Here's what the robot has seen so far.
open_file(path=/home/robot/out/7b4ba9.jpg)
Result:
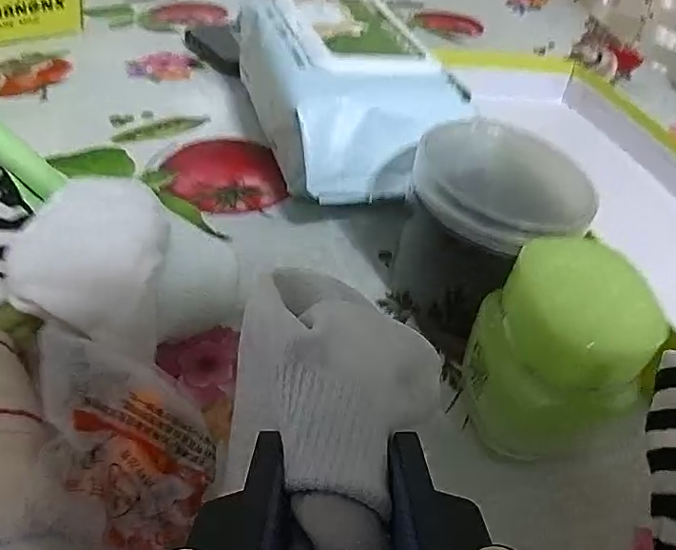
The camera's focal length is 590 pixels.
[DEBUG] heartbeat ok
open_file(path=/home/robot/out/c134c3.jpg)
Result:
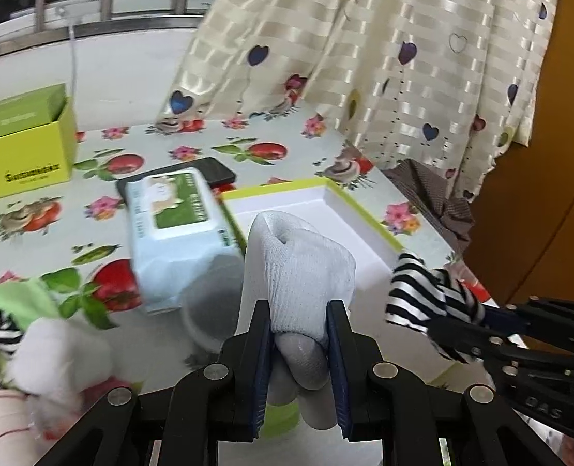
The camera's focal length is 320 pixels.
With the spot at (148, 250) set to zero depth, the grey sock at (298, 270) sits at -12.6 cm.
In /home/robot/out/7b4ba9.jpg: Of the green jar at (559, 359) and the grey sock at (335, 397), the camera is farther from the green jar.
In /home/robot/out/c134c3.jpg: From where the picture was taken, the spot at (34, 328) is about 16.5 cm away.
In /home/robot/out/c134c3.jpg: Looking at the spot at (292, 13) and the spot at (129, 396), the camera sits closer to the spot at (129, 396).
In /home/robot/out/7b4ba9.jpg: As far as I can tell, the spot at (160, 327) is 17.2 cm from the camera.
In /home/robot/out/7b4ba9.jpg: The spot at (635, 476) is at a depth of 18.5 cm.
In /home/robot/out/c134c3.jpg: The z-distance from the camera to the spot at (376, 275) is 33.7 cm.
